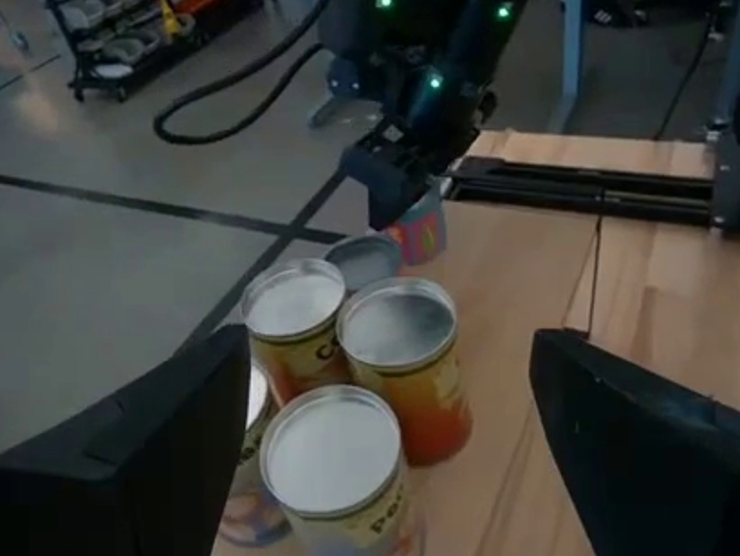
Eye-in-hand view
Tell me how much farther the gripper must advance to line up with the Corn can at <296, 295>. I need it in cm.

about 23.6 centimetres

To grab the Corn can at <296, 295>, do I steer left or right?

left

